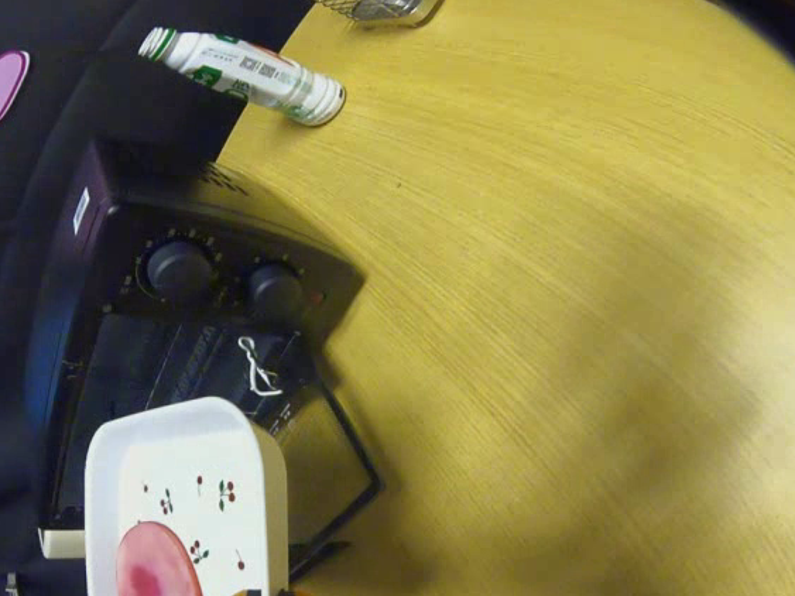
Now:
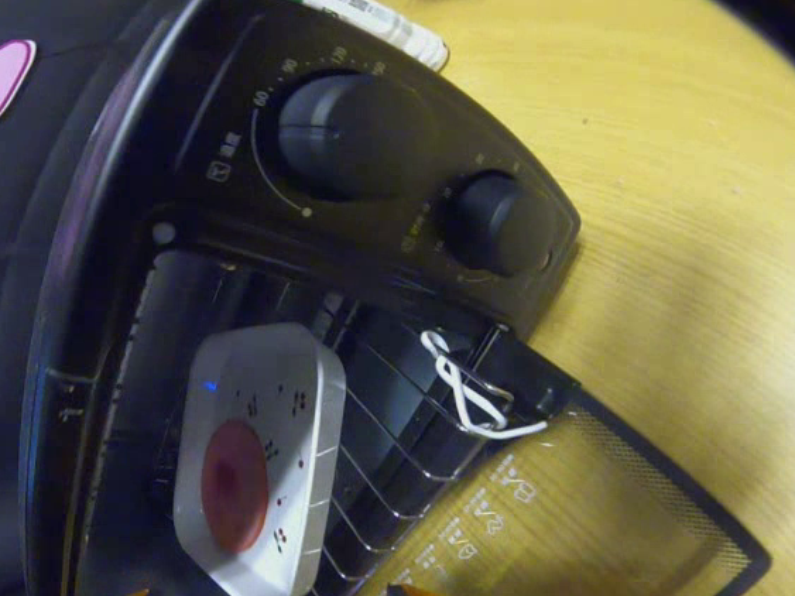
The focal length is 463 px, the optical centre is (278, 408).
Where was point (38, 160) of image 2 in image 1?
[35, 150]
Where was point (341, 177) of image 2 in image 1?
[175, 297]
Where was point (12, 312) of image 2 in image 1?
[13, 273]
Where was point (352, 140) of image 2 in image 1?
[174, 280]
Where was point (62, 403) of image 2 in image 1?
[68, 372]
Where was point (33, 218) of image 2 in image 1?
[31, 200]
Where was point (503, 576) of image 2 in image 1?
[305, 473]
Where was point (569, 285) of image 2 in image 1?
[362, 302]
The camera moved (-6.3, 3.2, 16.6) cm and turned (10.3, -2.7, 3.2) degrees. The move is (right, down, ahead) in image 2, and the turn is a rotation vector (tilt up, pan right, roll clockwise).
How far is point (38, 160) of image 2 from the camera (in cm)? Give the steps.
Match in image 1: (35, 150)
Lens distortion: too large to triangulate
Estimated depth ≈ 42.0 cm
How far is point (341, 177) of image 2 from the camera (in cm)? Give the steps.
Match in image 1: (175, 297)
Lens distortion: too large to triangulate
Estimated depth ≈ 8.9 cm
